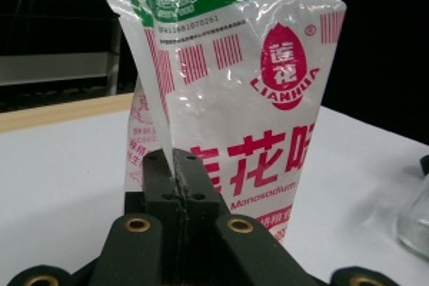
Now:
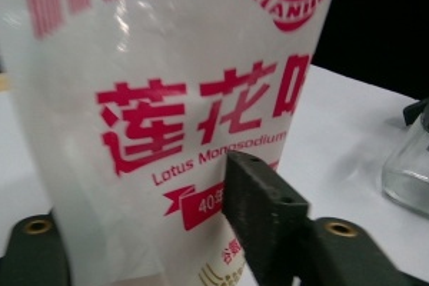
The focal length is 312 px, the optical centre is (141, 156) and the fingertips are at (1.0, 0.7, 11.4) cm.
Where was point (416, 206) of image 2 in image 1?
out of view
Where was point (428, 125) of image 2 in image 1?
out of view
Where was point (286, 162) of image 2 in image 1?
[303, 205]
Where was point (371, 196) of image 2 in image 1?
[385, 243]
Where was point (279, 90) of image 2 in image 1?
[289, 152]
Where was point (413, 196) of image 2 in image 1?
[428, 246]
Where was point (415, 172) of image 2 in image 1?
out of view
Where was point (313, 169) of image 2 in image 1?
[329, 213]
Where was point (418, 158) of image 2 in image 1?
out of view
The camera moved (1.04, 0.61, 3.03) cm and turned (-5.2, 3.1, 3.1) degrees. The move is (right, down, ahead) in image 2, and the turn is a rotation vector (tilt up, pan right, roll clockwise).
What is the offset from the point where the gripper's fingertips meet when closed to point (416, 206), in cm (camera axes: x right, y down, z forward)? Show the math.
Match in image 1: out of view, so can't triangulate
Depth: about 25.8 cm
Right of the camera: about 23.1 cm
Down from the camera: about 4.2 cm
From the fingertips = (right, down, depth) - fingertips = (23.1, 4.2, 25.8) - (1.0, 0.7, 11.4) = (22.1, 3.5, 14.4) cm
If I closed now, would that point be between the fingertips? no
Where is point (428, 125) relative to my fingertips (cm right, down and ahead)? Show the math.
Match in image 1: out of view, so can't triangulate
Depth: about 24.2 cm
Right of the camera: about 22.5 cm
Down from the camera: about -2.4 cm
From the fingertips = (right, down, depth) - fingertips = (22.5, -2.4, 24.2) - (1.0, 0.7, 11.4) = (21.5, -3.1, 12.8) cm
If I closed now, would that point be between the fingertips? no
